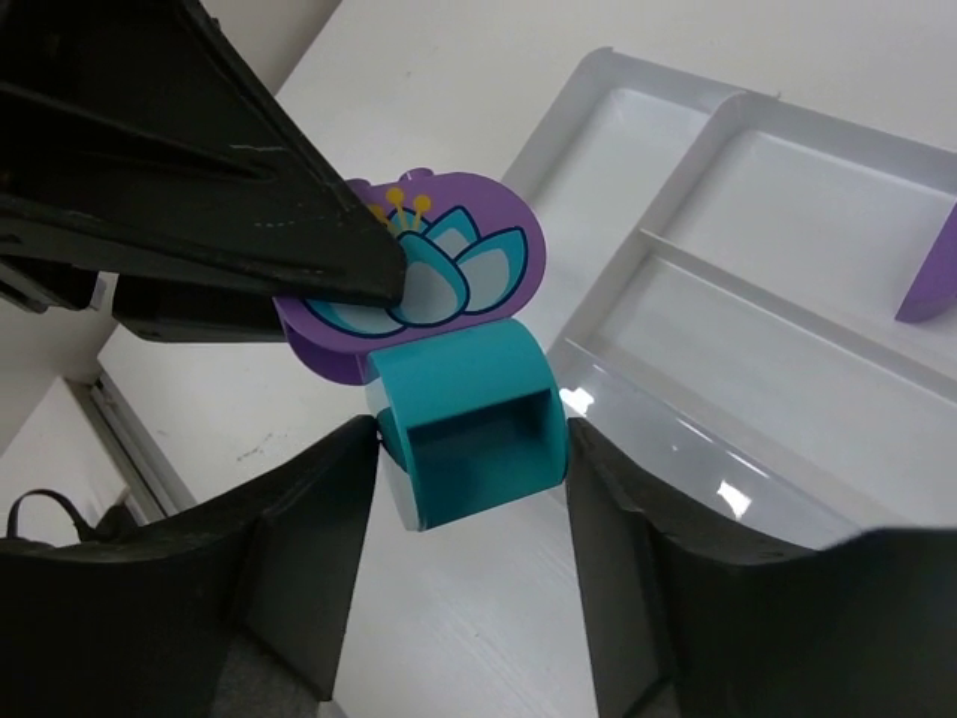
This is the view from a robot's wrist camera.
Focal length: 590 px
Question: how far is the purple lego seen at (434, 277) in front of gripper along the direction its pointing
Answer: ~15 mm.

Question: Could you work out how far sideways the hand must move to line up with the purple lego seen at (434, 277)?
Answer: Left by 7 mm.

